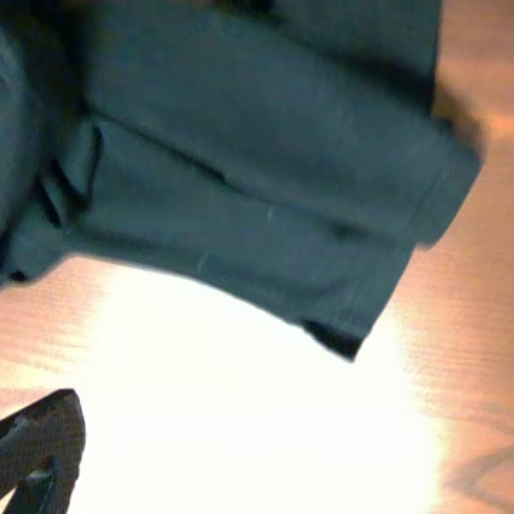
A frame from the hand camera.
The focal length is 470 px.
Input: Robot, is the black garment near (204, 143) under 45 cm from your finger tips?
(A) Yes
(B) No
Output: (A)
